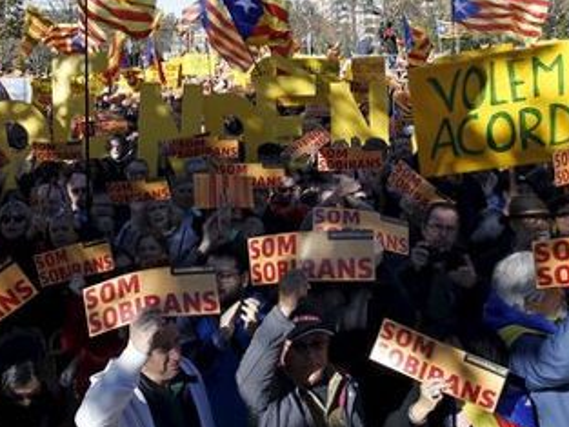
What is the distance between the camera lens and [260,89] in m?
10.8

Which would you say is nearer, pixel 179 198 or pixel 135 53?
pixel 179 198

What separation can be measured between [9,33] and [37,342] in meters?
47.0

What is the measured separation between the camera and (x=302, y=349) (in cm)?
357

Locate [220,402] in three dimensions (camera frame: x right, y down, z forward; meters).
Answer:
(-0.27, 0.79, 3.75)

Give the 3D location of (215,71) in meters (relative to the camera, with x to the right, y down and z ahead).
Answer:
(-3.03, -6.19, 37.92)

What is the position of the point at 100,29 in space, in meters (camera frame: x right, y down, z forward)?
(-3.23, -3.23, 15.03)

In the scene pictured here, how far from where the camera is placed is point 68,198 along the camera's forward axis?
857 cm

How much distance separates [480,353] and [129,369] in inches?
64.3

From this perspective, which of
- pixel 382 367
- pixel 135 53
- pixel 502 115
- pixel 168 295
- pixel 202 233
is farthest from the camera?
pixel 135 53

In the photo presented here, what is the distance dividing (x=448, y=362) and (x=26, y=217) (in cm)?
388

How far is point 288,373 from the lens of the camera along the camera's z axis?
3.59 m

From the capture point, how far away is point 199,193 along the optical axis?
6.82 metres

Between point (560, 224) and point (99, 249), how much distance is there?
3.43m

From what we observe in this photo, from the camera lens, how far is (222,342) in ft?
12.8

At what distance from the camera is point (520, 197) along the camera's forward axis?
6.39 meters

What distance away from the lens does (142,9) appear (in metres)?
14.1

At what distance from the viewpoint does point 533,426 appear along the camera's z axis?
381cm

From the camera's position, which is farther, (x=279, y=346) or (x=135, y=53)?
(x=135, y=53)

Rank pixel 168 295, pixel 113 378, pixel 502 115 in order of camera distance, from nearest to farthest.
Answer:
pixel 113 378
pixel 168 295
pixel 502 115

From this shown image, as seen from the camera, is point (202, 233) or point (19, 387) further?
point (202, 233)

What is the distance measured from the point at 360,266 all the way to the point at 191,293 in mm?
853

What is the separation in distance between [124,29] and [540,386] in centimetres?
1091
